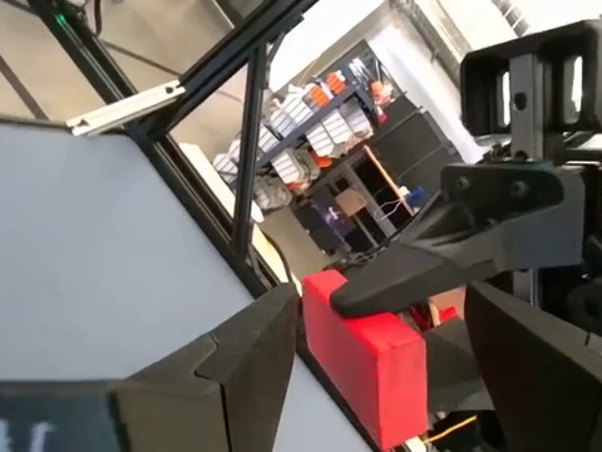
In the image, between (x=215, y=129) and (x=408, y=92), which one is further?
(x=408, y=92)

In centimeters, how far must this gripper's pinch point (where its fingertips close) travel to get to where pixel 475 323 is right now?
2.5

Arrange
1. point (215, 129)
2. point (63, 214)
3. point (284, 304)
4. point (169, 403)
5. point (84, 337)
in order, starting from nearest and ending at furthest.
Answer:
point (169, 403)
point (284, 304)
point (84, 337)
point (63, 214)
point (215, 129)

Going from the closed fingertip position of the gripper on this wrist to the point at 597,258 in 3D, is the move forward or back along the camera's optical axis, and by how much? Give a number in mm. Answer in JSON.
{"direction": "forward", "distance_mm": 24}

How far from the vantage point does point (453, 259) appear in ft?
0.367

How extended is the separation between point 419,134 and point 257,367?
4187mm

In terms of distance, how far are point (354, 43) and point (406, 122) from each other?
96.8 centimetres

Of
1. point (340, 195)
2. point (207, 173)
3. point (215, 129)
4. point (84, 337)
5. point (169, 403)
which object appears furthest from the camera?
point (340, 195)

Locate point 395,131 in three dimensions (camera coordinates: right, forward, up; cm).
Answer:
(95.5, 400.1, 94.9)

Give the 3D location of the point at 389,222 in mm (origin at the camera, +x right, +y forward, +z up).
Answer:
(878, 3943, 30)

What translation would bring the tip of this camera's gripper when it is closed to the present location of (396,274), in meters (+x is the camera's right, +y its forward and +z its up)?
(0.005, 0.003, 0.006)

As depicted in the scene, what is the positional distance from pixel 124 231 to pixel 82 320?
0.444ft

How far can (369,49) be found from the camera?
13.290 feet

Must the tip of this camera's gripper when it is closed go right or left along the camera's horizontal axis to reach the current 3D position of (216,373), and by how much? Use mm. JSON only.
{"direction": "left", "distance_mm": 34}

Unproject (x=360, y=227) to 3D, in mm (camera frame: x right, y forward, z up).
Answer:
(591, 3950, -19)

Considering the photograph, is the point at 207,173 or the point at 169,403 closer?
the point at 169,403

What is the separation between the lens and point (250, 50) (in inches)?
21.42

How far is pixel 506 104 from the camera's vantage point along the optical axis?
150 mm

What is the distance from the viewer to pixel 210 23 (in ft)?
13.062

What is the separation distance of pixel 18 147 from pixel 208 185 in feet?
0.970

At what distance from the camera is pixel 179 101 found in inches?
22.82

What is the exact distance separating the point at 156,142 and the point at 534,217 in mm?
578

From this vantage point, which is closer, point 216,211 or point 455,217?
point 455,217

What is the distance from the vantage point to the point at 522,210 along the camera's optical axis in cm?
12.4

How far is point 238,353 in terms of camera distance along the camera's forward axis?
0.219 ft

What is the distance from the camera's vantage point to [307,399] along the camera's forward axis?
0.528 metres

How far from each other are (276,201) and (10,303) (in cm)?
276.4
